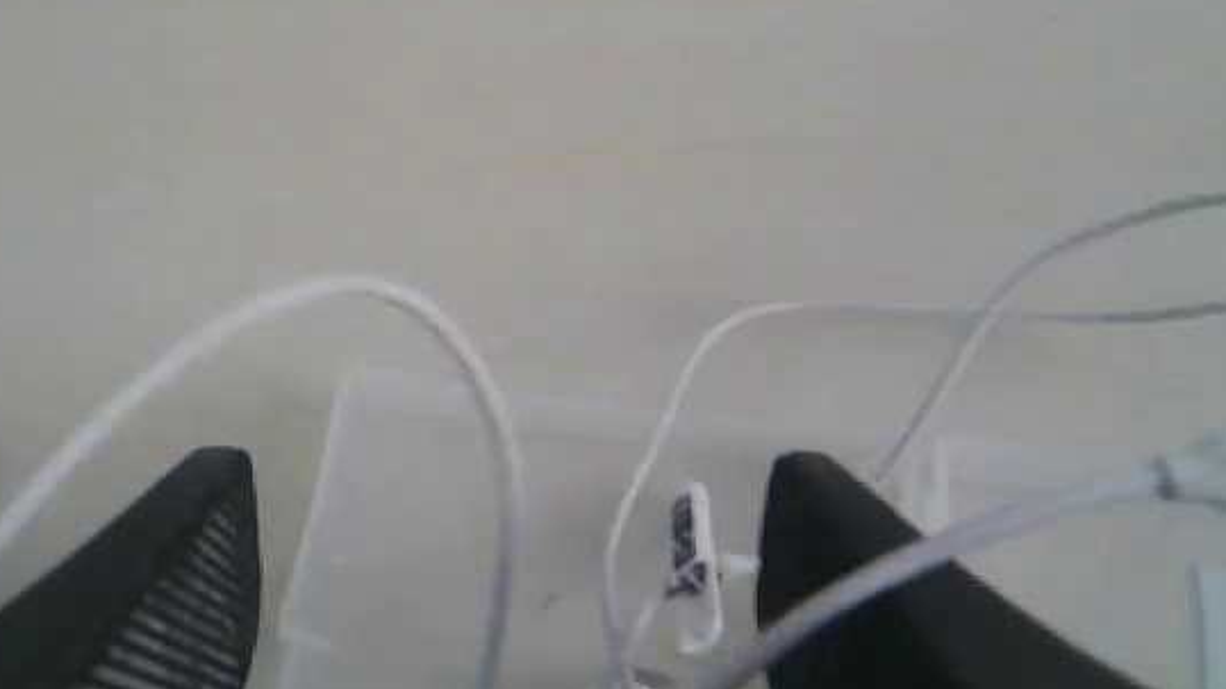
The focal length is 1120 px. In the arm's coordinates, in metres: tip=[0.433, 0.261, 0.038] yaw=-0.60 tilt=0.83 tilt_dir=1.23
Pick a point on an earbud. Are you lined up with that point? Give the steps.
Earbud: at (690, 565)
Spot straight below the gripper: (610, 596)
Offset right in the image ≈ 0.013 m
Offset up in the image ≈ 0.004 m
Image right, in the arm's axes = (cos(yaw), sin(yaw)) = (cos(-0.60), sin(-0.60)) = (0.825, -0.565)
Image up, in the arm's axes = (-sin(yaw), cos(yaw)) = (0.565, 0.825)
Move = offset right × image right + offset up × image up = 0.013 × (0.825, -0.565) + 0.004 × (0.565, 0.825) = (0.013, -0.004) m
Goal = tip + move = (0.433, 0.261) + (0.013, -0.004) = (0.446, 0.257) m
Length of the move = √(0.013² + (-0.004)²) = 0.014 m
Lined up (within 0.02 m)? 0.014 < 0.02, so yes
